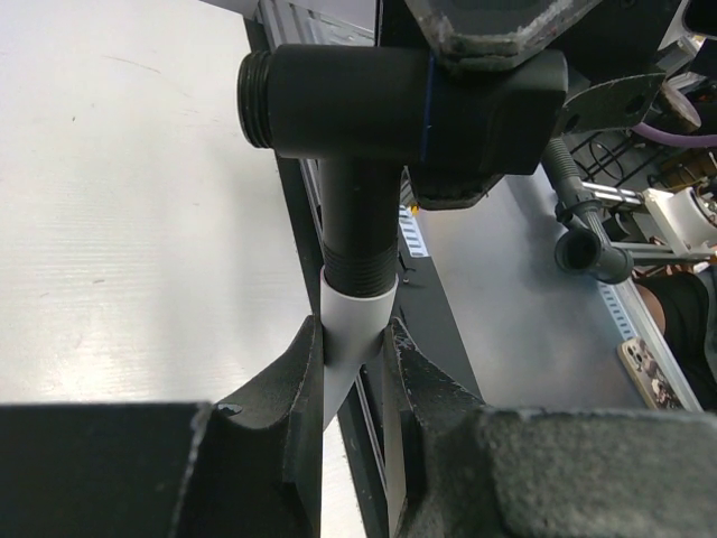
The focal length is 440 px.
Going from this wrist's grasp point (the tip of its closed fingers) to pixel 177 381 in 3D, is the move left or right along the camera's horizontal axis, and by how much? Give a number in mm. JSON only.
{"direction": "left", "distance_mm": 131}

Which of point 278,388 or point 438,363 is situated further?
point 438,363

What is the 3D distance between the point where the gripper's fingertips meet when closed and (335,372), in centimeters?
1.7

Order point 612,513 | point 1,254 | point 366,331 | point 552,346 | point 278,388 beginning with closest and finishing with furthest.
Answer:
point 612,513 < point 278,388 < point 366,331 < point 1,254 < point 552,346

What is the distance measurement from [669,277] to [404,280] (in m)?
0.76

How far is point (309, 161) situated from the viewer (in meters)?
0.49

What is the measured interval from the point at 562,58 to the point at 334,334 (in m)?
0.09

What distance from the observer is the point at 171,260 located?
1.179 ft

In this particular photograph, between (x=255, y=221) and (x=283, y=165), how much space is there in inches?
3.47

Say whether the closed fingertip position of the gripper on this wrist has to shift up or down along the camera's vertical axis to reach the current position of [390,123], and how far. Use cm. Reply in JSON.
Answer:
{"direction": "up", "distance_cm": 4.8}

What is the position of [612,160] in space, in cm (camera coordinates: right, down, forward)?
(178.7, -81.8, 310.0)

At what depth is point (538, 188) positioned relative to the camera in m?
0.75

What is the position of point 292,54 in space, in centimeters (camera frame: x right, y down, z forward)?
(-1.4, -4.4, 8.7)

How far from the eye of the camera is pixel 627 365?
2.043ft

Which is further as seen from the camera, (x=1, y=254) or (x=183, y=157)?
(x=183, y=157)

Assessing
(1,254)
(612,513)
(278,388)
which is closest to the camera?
(612,513)

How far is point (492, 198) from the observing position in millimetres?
658

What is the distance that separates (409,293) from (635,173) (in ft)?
12.01

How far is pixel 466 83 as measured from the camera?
86 millimetres

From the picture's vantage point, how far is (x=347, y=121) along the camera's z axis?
8.8cm

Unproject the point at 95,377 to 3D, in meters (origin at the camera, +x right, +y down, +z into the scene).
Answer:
(-0.178, 0.068, 0.292)

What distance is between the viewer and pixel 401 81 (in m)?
0.09

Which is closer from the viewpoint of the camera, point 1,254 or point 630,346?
point 1,254

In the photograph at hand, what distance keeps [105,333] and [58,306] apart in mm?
35

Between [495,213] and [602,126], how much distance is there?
48.5 cm

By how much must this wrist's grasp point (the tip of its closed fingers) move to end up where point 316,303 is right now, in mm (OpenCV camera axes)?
(-40, 8, 264)

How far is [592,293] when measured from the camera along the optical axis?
67.8 centimetres
